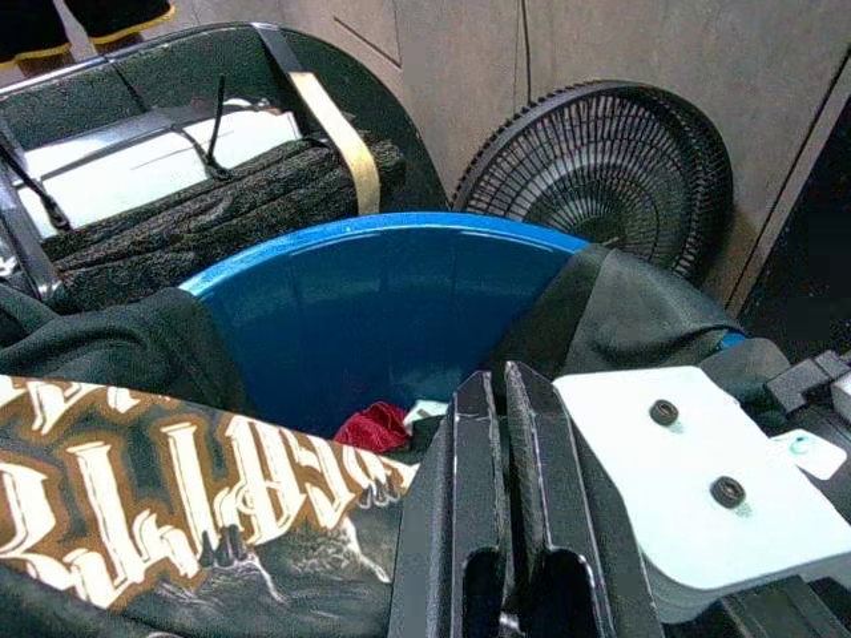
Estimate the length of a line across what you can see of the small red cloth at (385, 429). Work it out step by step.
Physical size ≈ 4.2 cm
Endpoints: (348, 419), (409, 436)
Apparent size = √((409 - 348)² + (436 - 419)²) = 63 px
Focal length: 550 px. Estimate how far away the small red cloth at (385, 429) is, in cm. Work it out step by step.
Distance from the camera = focal length × physical size / apparent size = 550 × 4.2 / 63 = 36.7 cm
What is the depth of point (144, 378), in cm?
22.7
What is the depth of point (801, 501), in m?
0.103
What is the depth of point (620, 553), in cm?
6.9
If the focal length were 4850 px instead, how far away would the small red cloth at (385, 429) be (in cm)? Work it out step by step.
Distance from the camera = focal length × physical size / apparent size = 4850 × 4.2 / 63 = 323.3 cm
